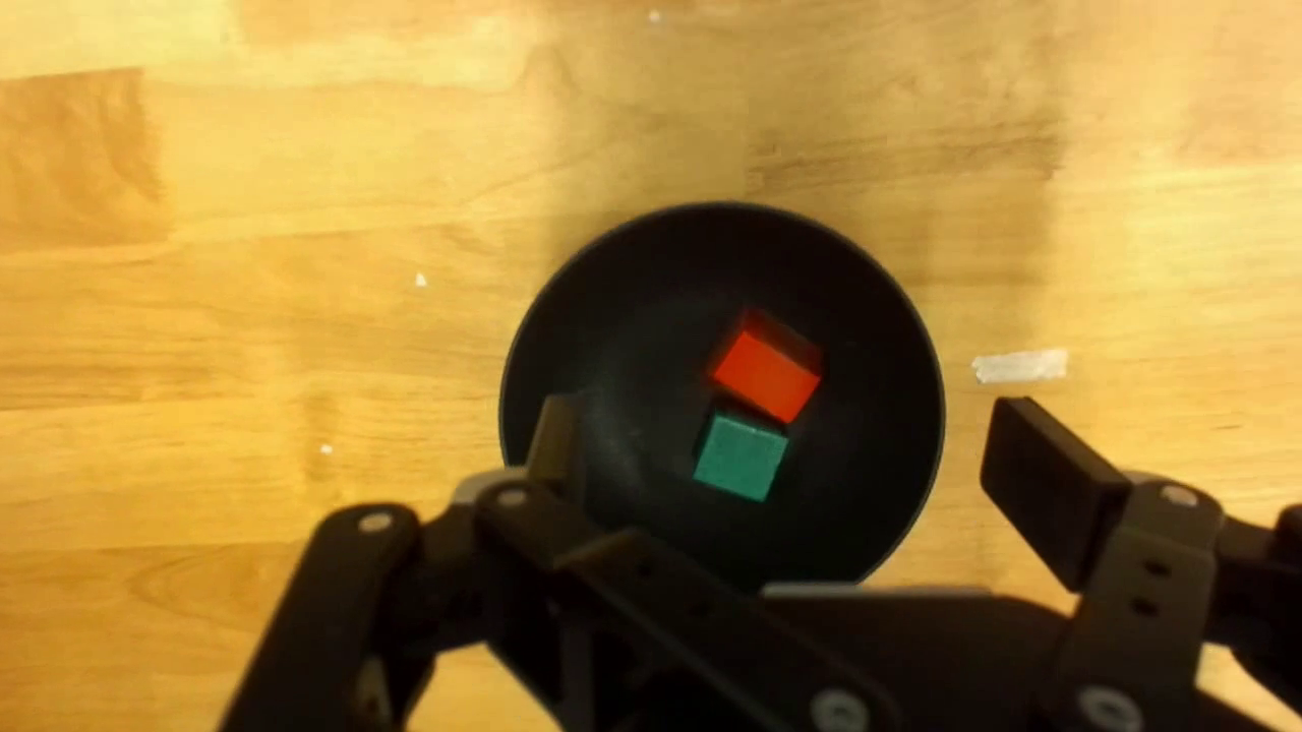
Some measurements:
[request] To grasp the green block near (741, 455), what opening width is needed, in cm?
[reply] approx. 3.5 centimetres
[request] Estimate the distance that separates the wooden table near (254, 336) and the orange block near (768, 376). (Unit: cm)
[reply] approx. 24.6 centimetres
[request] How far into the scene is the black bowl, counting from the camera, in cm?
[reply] approx. 32.5 centimetres
